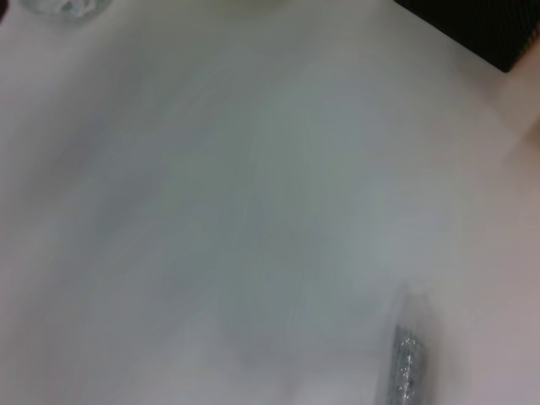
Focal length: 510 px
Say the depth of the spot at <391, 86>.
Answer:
Judging by eye, the spot at <391, 86> is 248 mm from the camera.
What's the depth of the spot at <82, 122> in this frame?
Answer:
The spot at <82, 122> sits 270 mm from the camera.
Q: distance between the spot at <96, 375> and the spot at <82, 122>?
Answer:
distance from the spot at <96, 375> to the spot at <82, 122> is roughly 128 mm
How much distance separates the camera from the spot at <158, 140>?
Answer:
Looking through the camera, the spot at <158, 140> is about 261 mm away.
